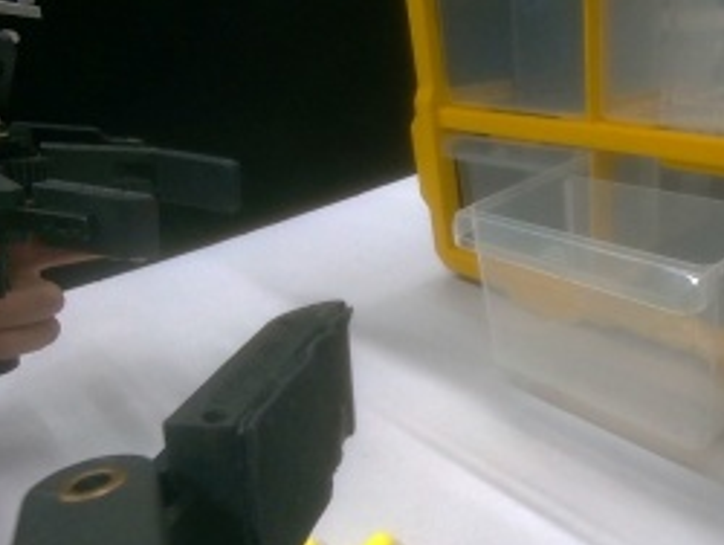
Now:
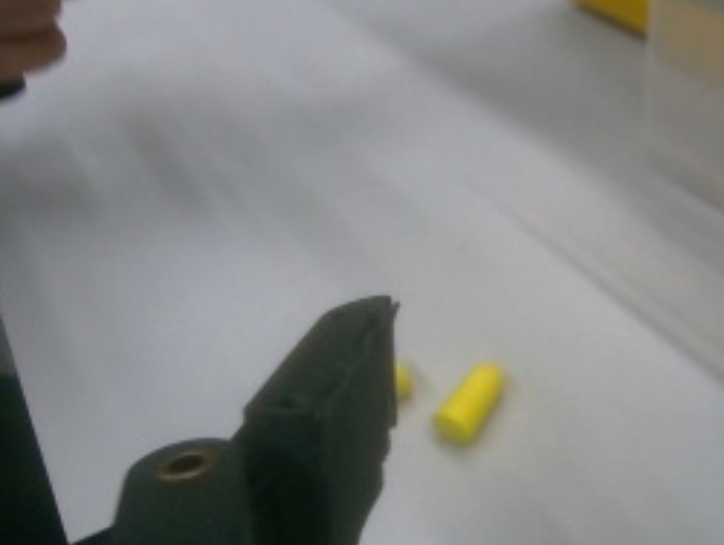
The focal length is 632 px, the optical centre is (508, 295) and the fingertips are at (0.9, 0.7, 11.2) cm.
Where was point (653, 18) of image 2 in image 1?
[485, 277]
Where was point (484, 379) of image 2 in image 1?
[379, 543]
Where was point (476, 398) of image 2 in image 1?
out of view
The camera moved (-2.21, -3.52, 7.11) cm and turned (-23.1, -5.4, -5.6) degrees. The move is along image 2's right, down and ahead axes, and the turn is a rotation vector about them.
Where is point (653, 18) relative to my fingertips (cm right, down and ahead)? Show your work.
In image 1: (485, 277)
Lens distortion: small
Corrected for the turn = (485, 277) rotated by (23.1, 5.4, 5.6) degrees = (562, 5)
Shift in x = 562 - 653 = -91 px
Pixels from centre = 562 - 508 = 54 px
Depth = (focal length * move right - pixels from centre * move ahead) / shift = (632 * (-2.21) - 54 * 7.11) / (-91) = (-1396.72 - 383.94) / (-91) = -1780.66 / (-91) = 19.6 cm
Right of the camera = (x - centre x) * depth / focal length = (653 - 508) * 19.6 / 632 = 4.5 cm
Down from the camera = (y - centre y) * depth / focal length = (18 - 295) * 19.6 / 632 = -8.6 cm
Offset = (right, down, depth) - fingertips = (4.5, -8.6, 19.6) - (0.9, 0.7, 11.2) = (3.6, -9.3, 8.4) cm
Between the fingers? no
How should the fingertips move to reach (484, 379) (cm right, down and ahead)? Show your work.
In image 1: (379, 543)
Lens distortion: small
Corrected for the turn = (379, 543) rotated by (23.1, 5.4, 5.6) degrees = (437, 266)
Shift in y = 266 - 379 = -113 px
Pixels from centre = 266 - 295 = -29 px
Depth = (focal length * move down - pixels from centre * move ahead) / shift = (632 * (-3.52) - (-29) * 7.11) / (-113) = (-2224.64 - (-206.19)) / (-113) = -2018.45 / (-113) = 17.9 cm
Right of the camera = (x - centre x) * depth / focal length = (484 - 508) * 17.9 / 632 = -0.7 cm
Down from the camera = (y - centre y) * depth / focal length = (379 - 295) * 17.9 / 632 = 2.4 cm
Offset = (right, down, depth) - fingertips = (-0.7, 2.4, 17.9) - (0.9, 0.7, 11.2) = (-1.6, 1.7, 6.7) cm
Between the fingers? no
